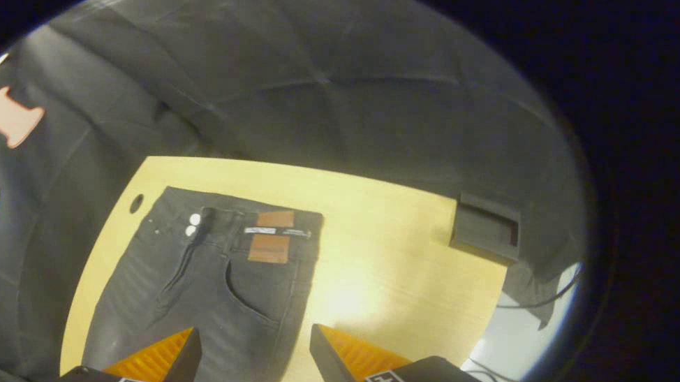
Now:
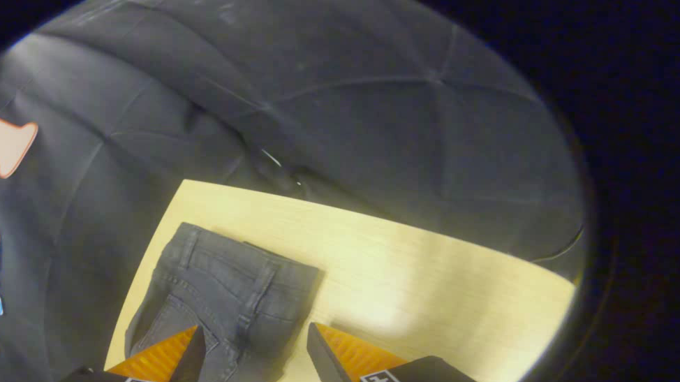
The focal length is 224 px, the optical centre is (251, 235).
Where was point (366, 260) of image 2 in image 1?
[229, 187]
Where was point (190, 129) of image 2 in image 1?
[158, 121]
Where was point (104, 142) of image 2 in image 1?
[92, 127]
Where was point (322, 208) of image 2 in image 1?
[217, 166]
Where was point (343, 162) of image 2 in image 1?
[268, 148]
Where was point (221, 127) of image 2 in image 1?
[183, 121]
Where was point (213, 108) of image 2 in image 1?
[177, 106]
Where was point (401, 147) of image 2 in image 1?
[307, 135]
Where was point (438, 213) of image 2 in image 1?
hidden
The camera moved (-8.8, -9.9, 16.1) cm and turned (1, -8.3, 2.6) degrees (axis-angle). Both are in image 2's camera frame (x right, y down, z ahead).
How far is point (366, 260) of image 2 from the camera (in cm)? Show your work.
In image 1: (229, 187)
Lens distortion: too large to triangulate
Depth ≈ 17.4 cm
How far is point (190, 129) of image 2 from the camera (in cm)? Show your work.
In image 1: (158, 121)
Lens distortion: too large to triangulate
Depth ≈ 61.8 cm
